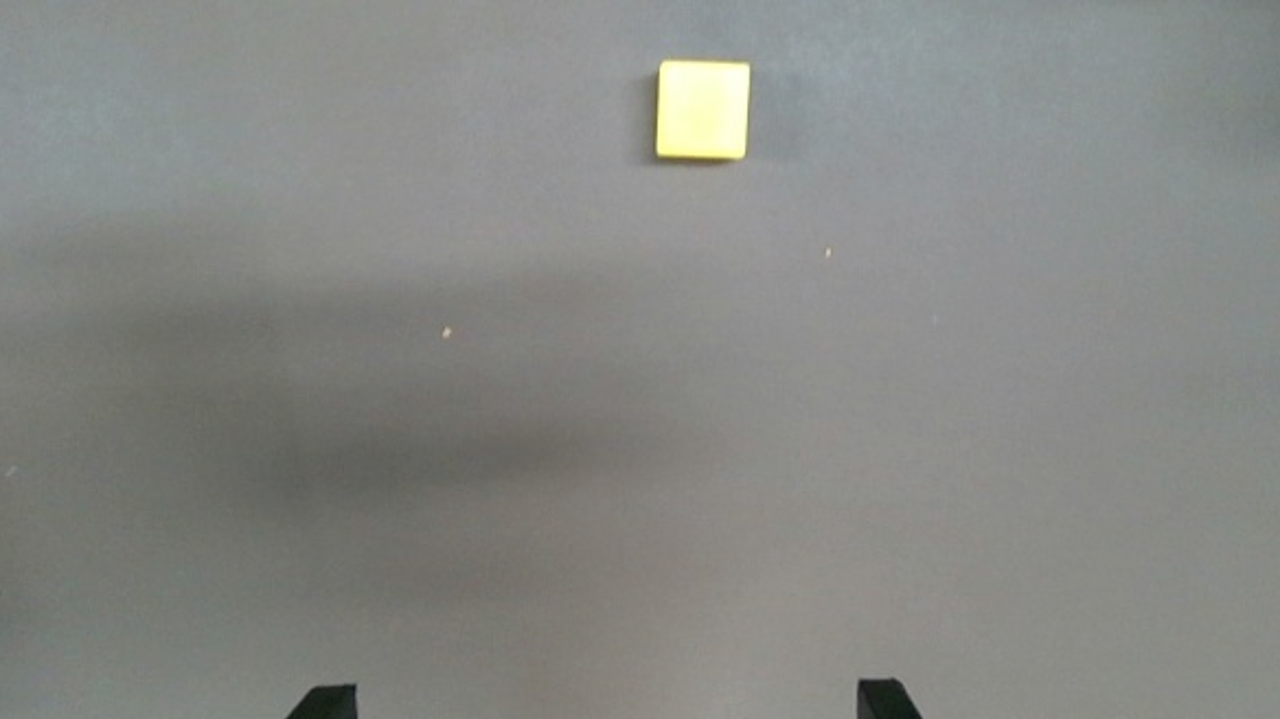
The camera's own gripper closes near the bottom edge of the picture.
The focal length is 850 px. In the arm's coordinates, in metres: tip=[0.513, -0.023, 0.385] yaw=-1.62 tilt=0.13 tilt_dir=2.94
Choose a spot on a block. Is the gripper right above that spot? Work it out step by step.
Block: pixel (706, 110)
Where the gripper would land: (654, 332)
Gap right in the image ≈ 0.033 m
Gap up in the image ≈ 0.133 m
Image right, in the arm's axes = (cos(yaw), sin(yaw)) = (cos(-1.62), sin(-1.62)) = (-0.049, -0.999)
Image up, in the arm's axes = (-sin(yaw), cos(yaw)) = (0.999, -0.049)
Move = gap right × image right + gap up × image up = 0.033 × (-0.049, -0.999) + 0.133 × (0.999, -0.049) = (0.131, -0.039) m
Target = tip + move = (0.513, -0.023) + (0.131, -0.039) = (0.644, -0.062) m
Length of the move = √(0.131² + (-0.039)²) = 0.137 m
Lined up (within 0.02 m)? 0.137 ≥ 0.02, so no
